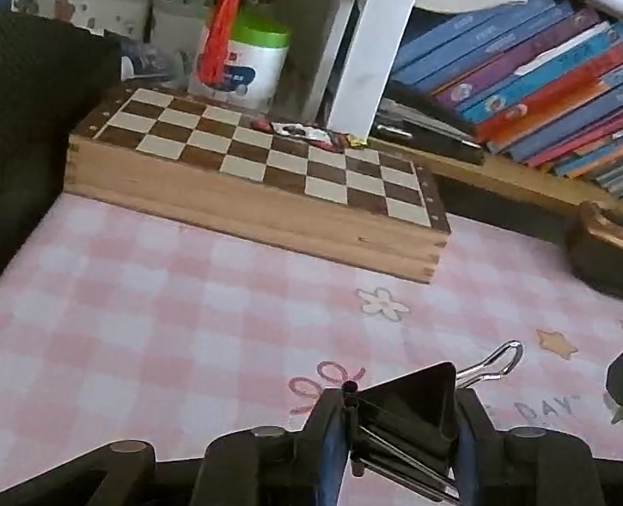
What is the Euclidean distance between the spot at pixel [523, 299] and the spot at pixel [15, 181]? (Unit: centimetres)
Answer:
39.7
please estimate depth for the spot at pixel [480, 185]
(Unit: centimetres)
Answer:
62.4
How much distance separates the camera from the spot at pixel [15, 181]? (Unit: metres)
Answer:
0.390
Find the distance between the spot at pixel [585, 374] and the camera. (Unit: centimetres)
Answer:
43.6
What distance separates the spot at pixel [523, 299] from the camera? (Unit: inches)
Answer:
20.0
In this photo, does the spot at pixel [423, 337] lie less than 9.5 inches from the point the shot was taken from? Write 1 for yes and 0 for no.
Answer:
0
